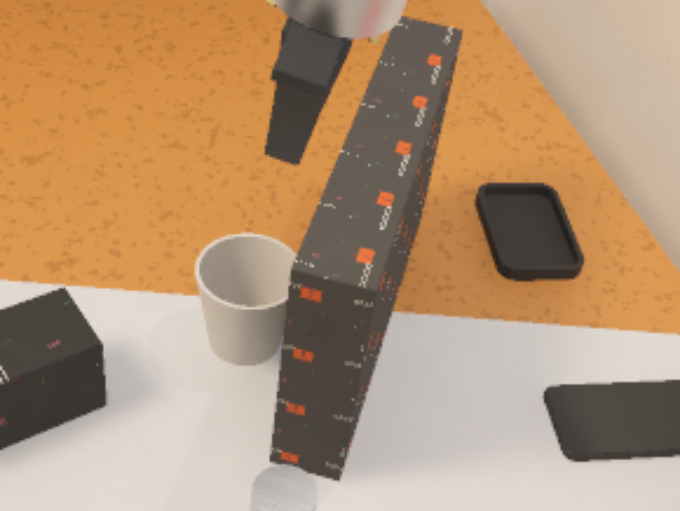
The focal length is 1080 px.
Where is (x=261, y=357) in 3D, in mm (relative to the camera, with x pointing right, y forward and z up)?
(-61, 827, -79)

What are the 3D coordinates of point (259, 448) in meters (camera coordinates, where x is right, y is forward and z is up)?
(-0.059, 0.776, -0.140)

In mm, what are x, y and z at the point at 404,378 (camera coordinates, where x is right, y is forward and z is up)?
(50, 840, -96)

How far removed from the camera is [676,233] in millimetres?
1168

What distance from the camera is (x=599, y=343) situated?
0.891 meters

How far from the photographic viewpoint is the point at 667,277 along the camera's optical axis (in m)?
0.961

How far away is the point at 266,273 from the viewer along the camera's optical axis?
0.841 m

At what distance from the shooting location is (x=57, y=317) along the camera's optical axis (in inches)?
29.62

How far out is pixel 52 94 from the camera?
105.4 cm

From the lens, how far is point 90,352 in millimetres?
739

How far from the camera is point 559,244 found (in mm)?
972

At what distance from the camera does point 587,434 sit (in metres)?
0.810
